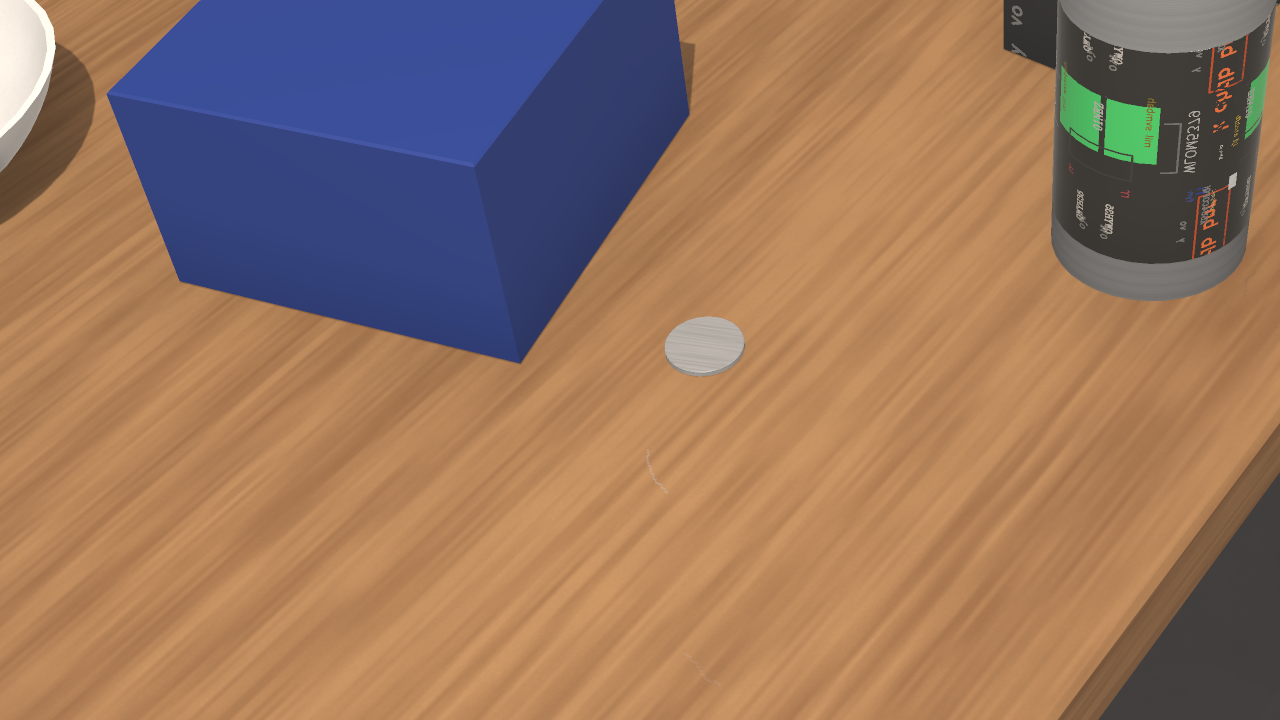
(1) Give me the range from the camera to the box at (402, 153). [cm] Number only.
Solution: 54.6
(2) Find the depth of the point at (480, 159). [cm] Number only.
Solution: 53.9
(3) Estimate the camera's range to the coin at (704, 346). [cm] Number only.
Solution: 58.3
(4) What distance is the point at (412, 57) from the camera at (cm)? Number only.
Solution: 57.8
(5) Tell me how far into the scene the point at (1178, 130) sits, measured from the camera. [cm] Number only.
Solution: 53.1
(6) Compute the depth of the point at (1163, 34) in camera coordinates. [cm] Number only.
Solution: 51.0
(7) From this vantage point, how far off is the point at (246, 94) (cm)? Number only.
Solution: 57.5
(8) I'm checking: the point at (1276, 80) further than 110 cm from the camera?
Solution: No.
